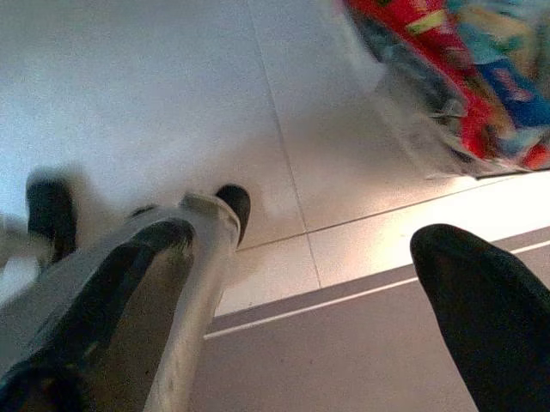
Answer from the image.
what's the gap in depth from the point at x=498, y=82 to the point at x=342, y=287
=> Something like 13.8 inches.
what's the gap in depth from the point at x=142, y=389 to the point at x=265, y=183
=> Something like 22.2 inches.
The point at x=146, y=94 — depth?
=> About 24.4 inches.
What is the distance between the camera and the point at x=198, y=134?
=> Roughly 24.7 inches from the viewpoint.
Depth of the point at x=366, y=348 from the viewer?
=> It's roughly 24.6 inches from the lens.
